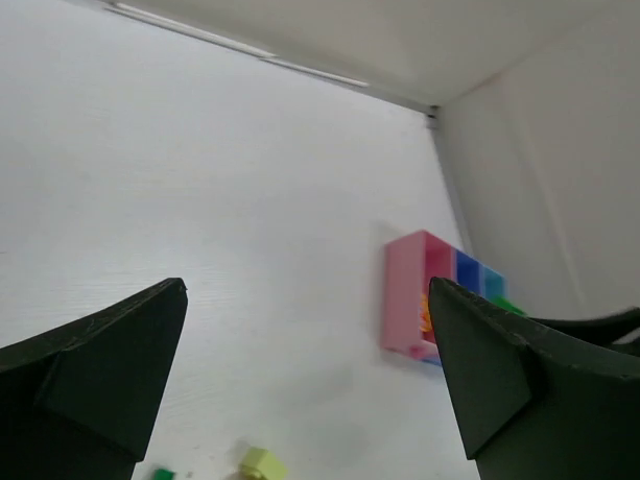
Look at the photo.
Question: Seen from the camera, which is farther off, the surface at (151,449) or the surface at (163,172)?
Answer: When the surface at (151,449) and the surface at (163,172) are compared by camera distance, the farther is the surface at (163,172).

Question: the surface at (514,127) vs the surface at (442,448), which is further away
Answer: Of the surface at (514,127) and the surface at (442,448), the more remote from the camera is the surface at (514,127).

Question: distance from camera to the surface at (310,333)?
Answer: Seen from the camera, the surface at (310,333) lies at a depth of 50.0 cm.

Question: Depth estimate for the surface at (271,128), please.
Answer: Seen from the camera, the surface at (271,128) lies at a depth of 55.7 cm.

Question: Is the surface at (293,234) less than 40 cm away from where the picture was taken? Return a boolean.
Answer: False

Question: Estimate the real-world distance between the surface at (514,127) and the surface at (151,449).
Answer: Between the surface at (514,127) and the surface at (151,449), the distance is 78.7 cm.

